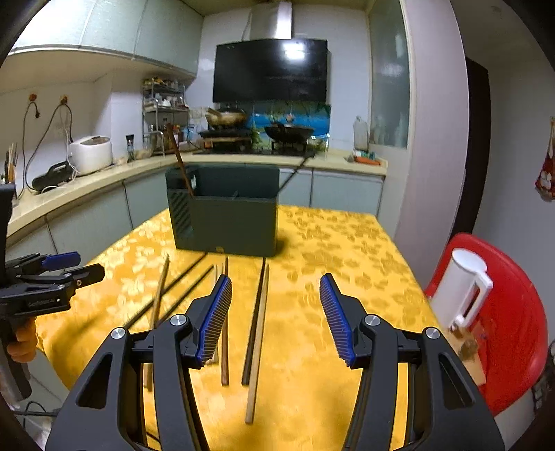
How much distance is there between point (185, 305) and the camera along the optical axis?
10.80 inches

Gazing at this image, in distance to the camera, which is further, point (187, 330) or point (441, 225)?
point (441, 225)

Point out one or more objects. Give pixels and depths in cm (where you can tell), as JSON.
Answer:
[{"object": "yellow table", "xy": [333, 249], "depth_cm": 43.9}, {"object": "white lidded mug", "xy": [461, 287]}, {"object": "red plastic stool", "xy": [509, 312]}, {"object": "dark green utensil holder", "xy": [225, 214], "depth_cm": 37.0}, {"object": "stove", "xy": [281, 148]}]

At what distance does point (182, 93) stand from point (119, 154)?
76.4 centimetres

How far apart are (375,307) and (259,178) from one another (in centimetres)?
29.4

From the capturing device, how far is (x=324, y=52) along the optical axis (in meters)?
1.09

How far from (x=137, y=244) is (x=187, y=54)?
5.453 feet

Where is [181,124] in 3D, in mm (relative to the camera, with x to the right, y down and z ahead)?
(-782, -862, 1512)

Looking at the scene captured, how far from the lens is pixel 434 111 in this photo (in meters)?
0.59

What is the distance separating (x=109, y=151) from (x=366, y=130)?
1658 millimetres

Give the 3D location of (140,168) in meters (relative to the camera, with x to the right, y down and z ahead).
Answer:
(-0.652, -0.286, 0.859)

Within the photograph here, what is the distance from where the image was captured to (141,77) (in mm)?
1005

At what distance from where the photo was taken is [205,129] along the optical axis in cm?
157.7

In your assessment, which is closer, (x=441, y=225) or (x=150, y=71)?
(x=441, y=225)

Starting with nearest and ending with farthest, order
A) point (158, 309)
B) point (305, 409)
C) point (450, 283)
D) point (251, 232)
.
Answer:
point (305, 409) < point (158, 309) < point (251, 232) < point (450, 283)

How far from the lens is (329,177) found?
105.9cm

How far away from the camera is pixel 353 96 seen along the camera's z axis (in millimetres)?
1301

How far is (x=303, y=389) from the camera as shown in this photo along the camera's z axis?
0.568 ft
